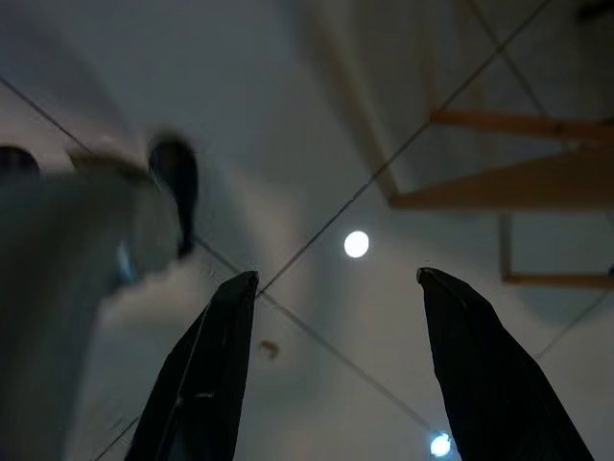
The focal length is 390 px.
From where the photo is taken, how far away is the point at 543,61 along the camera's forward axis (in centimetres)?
82.2

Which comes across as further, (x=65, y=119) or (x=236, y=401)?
(x=65, y=119)

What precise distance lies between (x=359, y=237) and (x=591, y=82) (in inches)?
25.48

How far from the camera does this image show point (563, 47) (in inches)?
32.91

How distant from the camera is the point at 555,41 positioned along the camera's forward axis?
0.828 metres

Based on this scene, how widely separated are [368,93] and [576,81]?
1.717ft

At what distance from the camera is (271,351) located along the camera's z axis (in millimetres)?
729

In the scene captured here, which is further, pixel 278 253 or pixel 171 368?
pixel 278 253

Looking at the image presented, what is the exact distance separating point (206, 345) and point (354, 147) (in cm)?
63.0

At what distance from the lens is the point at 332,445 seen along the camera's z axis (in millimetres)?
790

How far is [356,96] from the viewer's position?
66.5 cm

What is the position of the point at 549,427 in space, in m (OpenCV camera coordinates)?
(0.041, 0.035, 0.066)

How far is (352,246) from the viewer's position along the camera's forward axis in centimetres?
71.7

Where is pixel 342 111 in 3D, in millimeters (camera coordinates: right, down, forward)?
(58, -189, 664)

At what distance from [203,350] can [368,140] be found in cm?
64.2

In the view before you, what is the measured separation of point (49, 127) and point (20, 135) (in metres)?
0.040

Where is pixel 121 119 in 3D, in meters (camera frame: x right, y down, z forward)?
(-0.287, -0.159, 0.599)

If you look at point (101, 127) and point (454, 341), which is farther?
point (101, 127)

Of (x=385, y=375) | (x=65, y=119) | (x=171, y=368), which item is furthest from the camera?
(x=385, y=375)

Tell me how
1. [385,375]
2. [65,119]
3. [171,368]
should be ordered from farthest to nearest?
[385,375], [65,119], [171,368]

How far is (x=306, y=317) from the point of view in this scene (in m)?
0.724

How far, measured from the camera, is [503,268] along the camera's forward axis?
816mm
